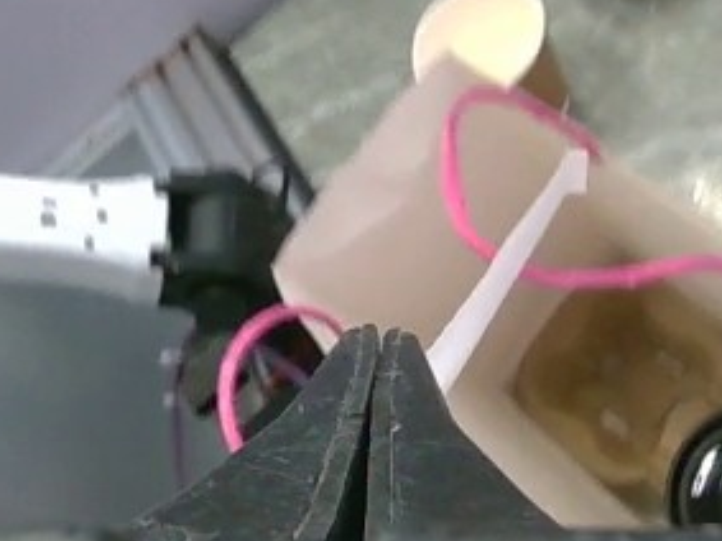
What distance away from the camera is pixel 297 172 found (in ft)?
2.527

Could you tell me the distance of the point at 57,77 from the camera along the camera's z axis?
85.3 cm

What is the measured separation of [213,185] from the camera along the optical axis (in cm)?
61.2

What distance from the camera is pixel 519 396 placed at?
571 mm

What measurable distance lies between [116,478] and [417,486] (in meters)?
0.693

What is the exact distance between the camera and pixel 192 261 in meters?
0.587

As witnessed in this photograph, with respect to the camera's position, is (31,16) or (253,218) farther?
(31,16)

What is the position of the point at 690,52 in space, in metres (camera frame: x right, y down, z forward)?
(0.216, -0.143, 0.642)

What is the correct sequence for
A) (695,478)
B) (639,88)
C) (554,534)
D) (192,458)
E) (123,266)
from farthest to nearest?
(192,458), (639,88), (123,266), (695,478), (554,534)

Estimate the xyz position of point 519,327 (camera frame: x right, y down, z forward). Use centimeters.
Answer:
(8.9, 3.2, 56.3)

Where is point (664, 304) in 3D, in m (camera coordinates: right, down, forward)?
(0.169, 0.019, 0.549)

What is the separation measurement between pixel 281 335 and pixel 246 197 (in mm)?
111

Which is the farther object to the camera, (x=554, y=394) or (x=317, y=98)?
(x=317, y=98)

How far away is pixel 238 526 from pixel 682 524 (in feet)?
1.281

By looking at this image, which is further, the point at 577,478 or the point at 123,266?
the point at 123,266

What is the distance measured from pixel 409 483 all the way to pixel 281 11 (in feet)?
2.616

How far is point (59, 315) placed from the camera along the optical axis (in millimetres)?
833

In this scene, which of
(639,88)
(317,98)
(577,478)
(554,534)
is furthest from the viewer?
(317,98)

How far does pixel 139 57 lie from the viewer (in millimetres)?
874

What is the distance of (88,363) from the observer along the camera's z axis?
31.45 inches

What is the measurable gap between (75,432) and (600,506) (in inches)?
16.89

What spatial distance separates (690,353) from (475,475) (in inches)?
18.98

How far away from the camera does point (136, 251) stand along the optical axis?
0.582 meters
